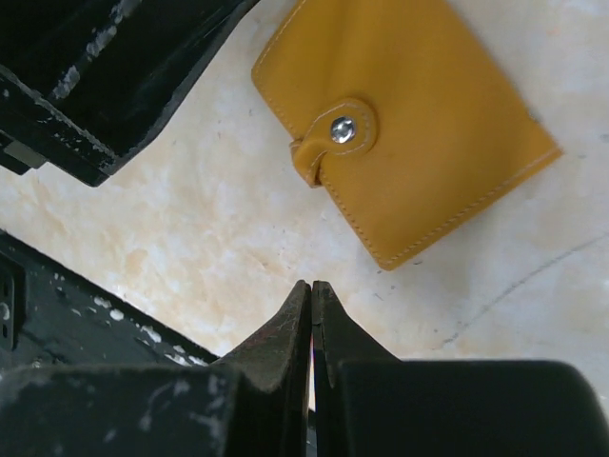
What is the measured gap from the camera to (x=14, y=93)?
8.3cm

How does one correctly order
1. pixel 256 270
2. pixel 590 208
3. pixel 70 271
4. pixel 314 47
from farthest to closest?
pixel 70 271
pixel 256 270
pixel 314 47
pixel 590 208

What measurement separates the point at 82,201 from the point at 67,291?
7.0 centimetres

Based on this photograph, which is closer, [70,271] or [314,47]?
[314,47]

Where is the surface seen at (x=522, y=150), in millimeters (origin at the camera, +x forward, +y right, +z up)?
(128, 70, 25)

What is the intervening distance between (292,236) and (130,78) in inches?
4.29

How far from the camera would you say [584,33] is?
128 millimetres

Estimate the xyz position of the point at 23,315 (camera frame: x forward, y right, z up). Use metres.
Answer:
(0.325, -0.216, -0.067)

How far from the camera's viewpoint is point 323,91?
0.522ft

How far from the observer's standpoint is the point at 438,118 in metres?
0.139

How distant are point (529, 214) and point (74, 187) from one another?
265 millimetres

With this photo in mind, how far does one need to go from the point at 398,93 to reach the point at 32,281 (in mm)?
302

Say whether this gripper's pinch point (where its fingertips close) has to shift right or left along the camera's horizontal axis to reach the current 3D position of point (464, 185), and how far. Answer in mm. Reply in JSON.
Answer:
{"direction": "right", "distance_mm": 50}

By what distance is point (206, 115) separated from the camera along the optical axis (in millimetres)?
210

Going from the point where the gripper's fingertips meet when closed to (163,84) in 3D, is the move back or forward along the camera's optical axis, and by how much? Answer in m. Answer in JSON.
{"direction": "back", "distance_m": 0.043}

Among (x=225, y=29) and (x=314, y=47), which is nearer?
(x=225, y=29)

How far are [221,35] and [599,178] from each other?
12.8cm

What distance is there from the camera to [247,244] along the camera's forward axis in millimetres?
210

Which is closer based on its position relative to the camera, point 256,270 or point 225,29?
point 225,29

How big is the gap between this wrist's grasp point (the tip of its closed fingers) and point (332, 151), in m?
0.052

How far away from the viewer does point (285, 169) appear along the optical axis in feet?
0.630

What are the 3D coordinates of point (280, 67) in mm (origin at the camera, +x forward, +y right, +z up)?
(166, -10, 65)

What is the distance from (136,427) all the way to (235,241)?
0.604 ft

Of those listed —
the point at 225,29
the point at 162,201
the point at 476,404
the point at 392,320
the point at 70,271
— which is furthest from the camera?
the point at 70,271

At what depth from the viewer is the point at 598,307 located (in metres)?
0.138

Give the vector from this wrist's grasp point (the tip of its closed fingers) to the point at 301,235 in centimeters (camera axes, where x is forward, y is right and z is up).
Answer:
(4.5, -0.5, 1.8)

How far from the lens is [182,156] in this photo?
222 mm
